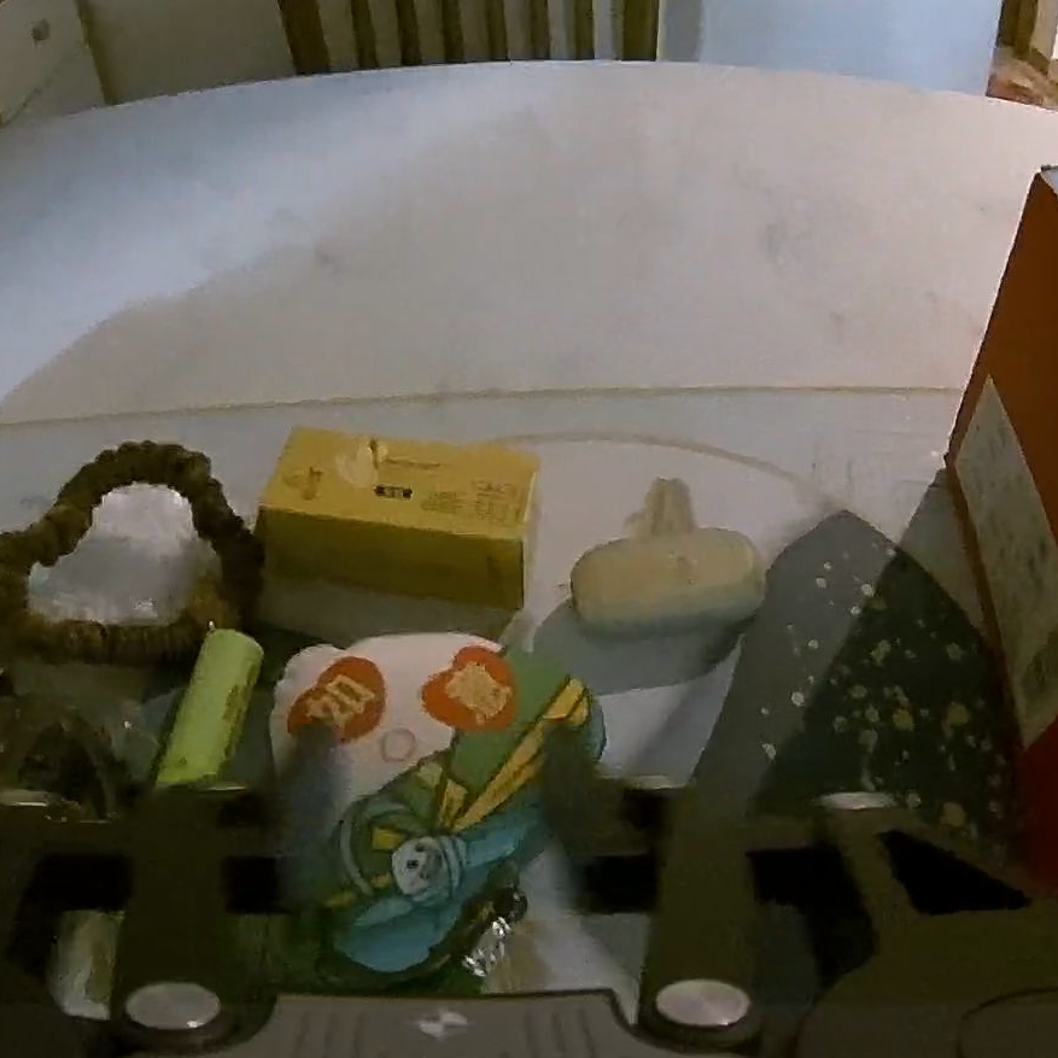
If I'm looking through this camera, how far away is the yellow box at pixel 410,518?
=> About 8.9 in.
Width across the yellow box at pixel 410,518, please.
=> About 1.6 in.
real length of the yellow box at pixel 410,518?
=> About 2.8 in.
